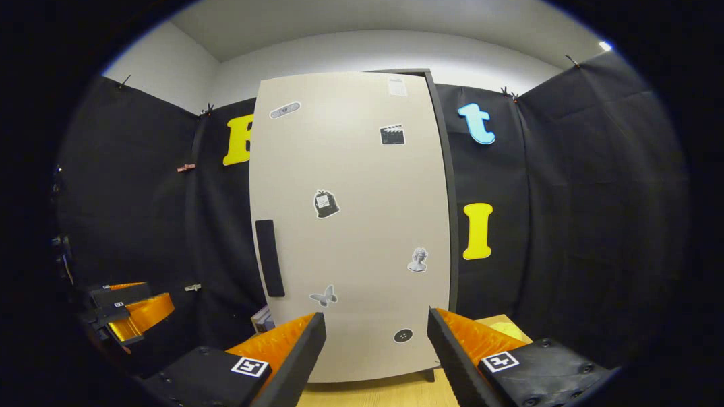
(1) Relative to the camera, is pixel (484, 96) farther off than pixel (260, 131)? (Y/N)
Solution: Y.
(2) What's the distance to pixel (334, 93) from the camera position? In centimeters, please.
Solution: Approx. 37 centimetres.
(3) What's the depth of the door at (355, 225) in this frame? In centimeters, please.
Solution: Approx. 36 centimetres.
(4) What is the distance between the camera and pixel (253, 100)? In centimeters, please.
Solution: Approx. 96 centimetres.
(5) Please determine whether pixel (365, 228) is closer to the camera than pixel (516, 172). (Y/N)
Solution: Y.
